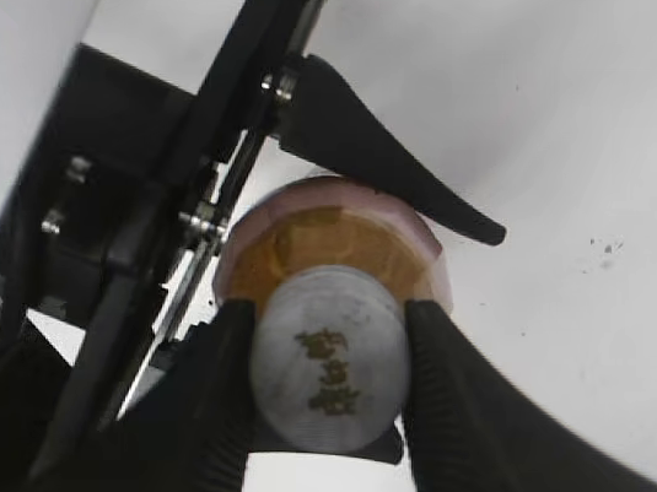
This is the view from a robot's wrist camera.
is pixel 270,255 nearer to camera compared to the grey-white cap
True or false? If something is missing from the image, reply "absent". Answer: false
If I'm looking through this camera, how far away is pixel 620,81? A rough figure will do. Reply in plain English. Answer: About 292 millimetres.
